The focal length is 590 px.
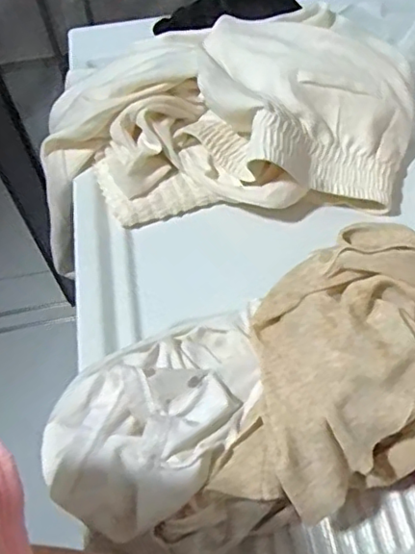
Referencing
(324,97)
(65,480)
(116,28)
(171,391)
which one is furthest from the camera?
(116,28)

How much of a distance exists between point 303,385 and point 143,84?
35.6 cm

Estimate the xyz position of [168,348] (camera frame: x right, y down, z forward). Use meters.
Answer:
(-0.032, 0.059, 0.525)

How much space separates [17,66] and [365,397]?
1777mm

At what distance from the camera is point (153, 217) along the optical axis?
0.629 meters

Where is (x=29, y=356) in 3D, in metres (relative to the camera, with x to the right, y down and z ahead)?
(-0.437, 0.187, 1.548)

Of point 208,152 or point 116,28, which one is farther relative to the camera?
point 116,28

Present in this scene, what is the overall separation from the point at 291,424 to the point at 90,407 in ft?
0.511

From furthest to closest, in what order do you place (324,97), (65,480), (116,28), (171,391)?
(116,28)
(324,97)
(171,391)
(65,480)

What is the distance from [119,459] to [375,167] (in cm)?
38.2

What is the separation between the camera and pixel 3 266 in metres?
1.638

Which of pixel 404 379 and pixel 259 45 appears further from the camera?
pixel 259 45

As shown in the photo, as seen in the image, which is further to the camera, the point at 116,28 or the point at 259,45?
the point at 116,28

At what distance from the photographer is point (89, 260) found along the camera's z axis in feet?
2.015

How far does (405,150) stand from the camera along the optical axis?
648 mm

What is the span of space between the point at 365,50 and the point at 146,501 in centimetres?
51.1

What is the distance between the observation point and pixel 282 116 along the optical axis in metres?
0.561

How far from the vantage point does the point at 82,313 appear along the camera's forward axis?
601 millimetres

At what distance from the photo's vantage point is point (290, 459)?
43.4cm

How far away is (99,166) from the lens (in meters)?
0.648

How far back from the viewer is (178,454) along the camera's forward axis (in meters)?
0.471

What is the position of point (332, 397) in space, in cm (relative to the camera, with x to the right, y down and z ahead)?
(9.0, 8.4, 43.4)

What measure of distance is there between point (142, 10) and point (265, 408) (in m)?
0.655
